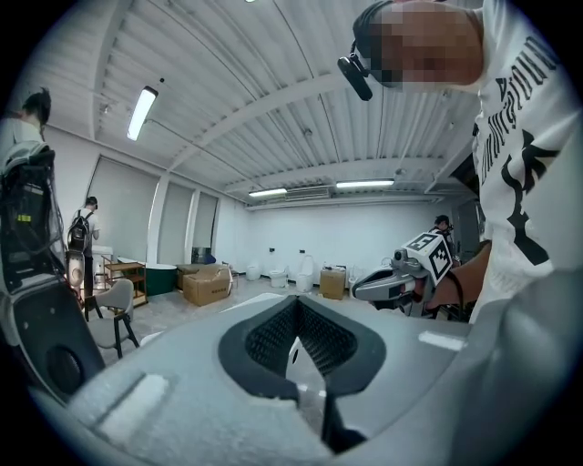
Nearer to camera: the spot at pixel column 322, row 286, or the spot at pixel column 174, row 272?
spot at pixel column 174, row 272

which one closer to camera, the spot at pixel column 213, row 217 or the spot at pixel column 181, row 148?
spot at pixel column 181, row 148

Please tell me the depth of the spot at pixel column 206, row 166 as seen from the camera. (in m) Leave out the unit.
2.81

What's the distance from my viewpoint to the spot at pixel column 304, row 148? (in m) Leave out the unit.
2.29

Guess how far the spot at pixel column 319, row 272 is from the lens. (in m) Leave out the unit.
4.14

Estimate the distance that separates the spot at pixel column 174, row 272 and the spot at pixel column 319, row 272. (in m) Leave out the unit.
3.84

